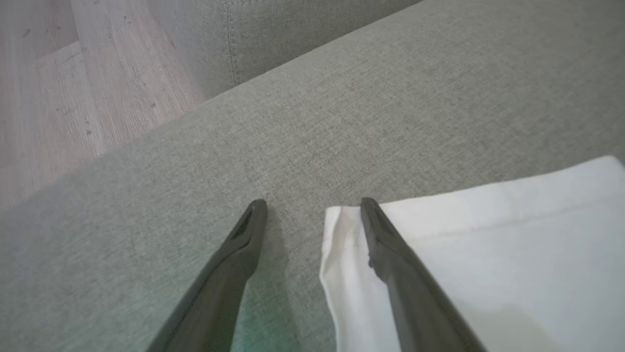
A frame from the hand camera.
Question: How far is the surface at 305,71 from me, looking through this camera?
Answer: The surface at 305,71 lies at roughly 16.3 centimetres from the camera.

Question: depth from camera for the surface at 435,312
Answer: The scene depth at the surface at 435,312 is 7.6 centimetres.

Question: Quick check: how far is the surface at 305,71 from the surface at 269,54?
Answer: The segment joining the surface at 305,71 and the surface at 269,54 has a length of 10.9 centimetres.

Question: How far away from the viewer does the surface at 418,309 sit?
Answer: From where the picture was taken, the surface at 418,309 is about 7.9 centimetres away.

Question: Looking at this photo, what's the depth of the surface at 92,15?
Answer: The range from the camera to the surface at 92,15 is 66.1 centimetres.

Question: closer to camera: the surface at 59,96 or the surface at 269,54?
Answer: Looking at the surface at 59,96 and the surface at 269,54, the camera sits closer to the surface at 269,54.

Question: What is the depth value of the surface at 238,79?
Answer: In this image, the depth of the surface at 238,79 is roughly 26.4 centimetres.

